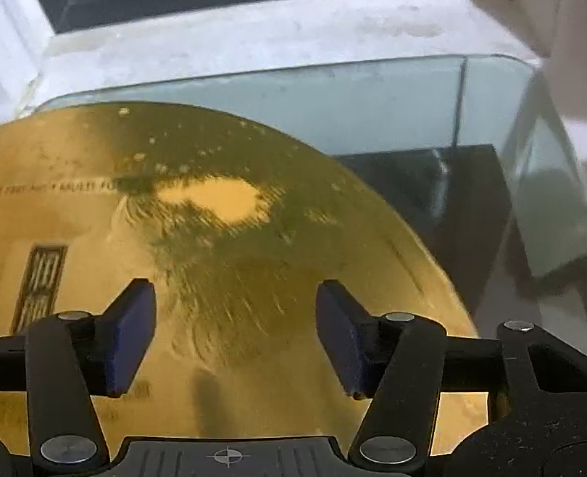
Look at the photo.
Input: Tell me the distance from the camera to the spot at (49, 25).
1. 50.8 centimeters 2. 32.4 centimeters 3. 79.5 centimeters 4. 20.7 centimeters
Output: 1
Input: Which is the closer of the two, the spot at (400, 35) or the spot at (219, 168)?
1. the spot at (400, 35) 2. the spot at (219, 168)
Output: 2
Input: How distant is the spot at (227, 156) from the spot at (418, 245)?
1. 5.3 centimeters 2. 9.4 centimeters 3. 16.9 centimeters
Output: 2
